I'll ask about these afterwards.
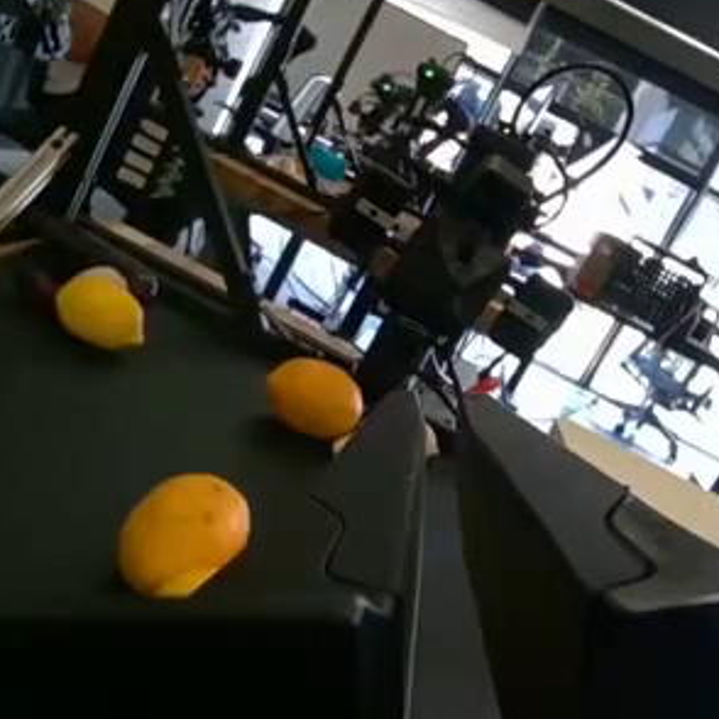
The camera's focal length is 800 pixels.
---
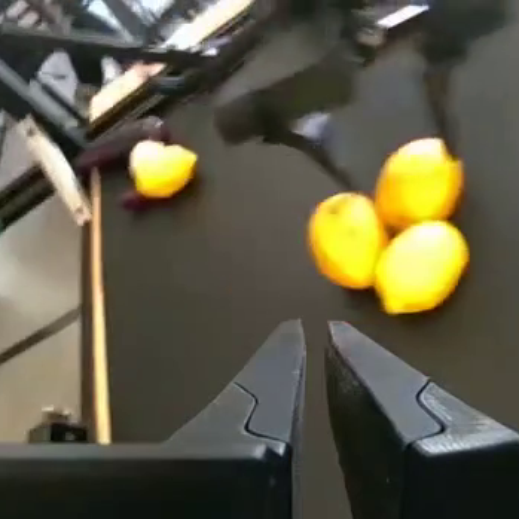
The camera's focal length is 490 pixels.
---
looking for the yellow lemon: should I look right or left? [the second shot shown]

Right

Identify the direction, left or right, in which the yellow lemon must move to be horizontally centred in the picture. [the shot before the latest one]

Right

